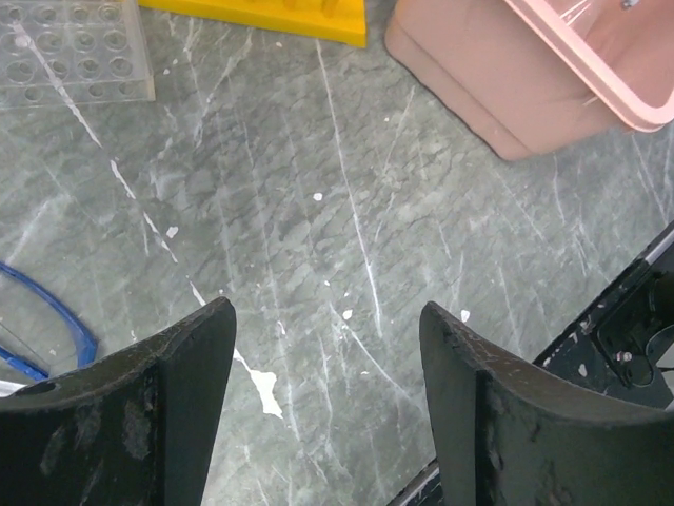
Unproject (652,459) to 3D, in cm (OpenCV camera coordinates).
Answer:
(3.0, 1.9, 4.1)

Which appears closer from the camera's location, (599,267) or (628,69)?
(628,69)

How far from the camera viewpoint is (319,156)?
36.8 centimetres

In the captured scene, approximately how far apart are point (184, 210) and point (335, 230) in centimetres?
11.3

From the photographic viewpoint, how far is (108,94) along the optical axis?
0.32 m

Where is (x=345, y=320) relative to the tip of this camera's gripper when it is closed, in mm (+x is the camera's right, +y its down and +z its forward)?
(10, 34, 201)

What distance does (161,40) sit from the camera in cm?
34.3

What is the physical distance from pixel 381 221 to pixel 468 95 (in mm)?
129

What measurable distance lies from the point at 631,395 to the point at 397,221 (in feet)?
0.94

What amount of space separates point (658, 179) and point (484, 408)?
0.55 m

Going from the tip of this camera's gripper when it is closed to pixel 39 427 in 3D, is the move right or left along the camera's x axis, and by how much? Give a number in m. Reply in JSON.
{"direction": "left", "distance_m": 0.032}

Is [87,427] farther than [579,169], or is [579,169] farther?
[579,169]

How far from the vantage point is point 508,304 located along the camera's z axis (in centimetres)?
40.2

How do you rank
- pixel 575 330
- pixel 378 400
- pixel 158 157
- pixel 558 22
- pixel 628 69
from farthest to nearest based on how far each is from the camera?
pixel 575 330 > pixel 628 69 > pixel 378 400 > pixel 158 157 > pixel 558 22

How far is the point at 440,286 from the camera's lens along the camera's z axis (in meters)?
0.38

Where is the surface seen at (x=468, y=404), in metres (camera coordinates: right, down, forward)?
(0.026, 0.030, 0.089)

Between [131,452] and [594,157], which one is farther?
[594,157]

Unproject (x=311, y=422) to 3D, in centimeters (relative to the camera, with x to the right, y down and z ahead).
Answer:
(-1.8, 12.3, 32.9)

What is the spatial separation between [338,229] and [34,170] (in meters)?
0.21

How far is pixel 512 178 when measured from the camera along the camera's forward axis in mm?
428

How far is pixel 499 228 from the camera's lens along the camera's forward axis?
1.357 ft

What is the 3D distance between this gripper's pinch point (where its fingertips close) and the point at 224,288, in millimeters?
192

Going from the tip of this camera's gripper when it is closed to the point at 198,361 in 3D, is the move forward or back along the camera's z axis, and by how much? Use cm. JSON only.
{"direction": "back", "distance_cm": 3.9}

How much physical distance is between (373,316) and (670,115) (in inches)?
9.73

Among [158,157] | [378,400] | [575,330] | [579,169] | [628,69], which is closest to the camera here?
[158,157]

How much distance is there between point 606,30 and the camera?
0.47m

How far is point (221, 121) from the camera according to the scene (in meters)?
0.35
